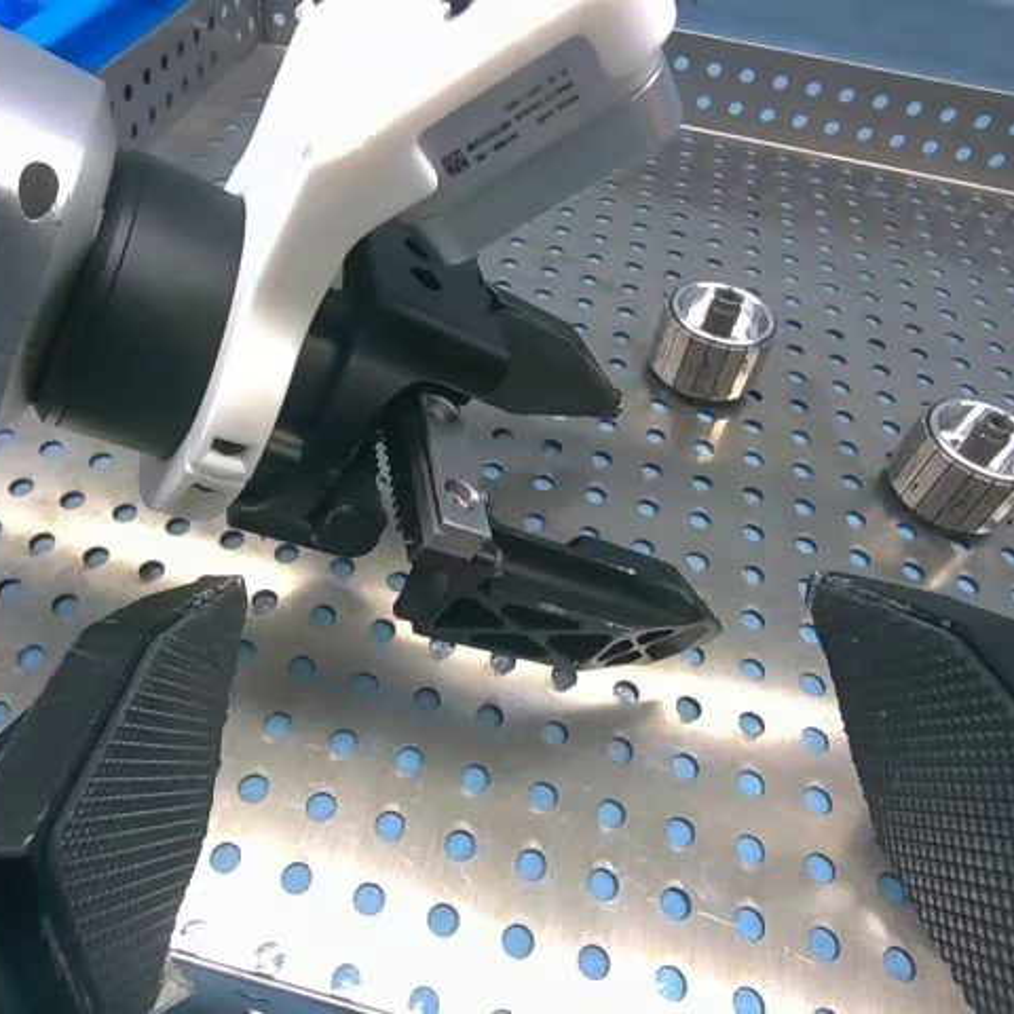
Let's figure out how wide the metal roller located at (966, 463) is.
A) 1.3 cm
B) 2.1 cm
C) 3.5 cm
C
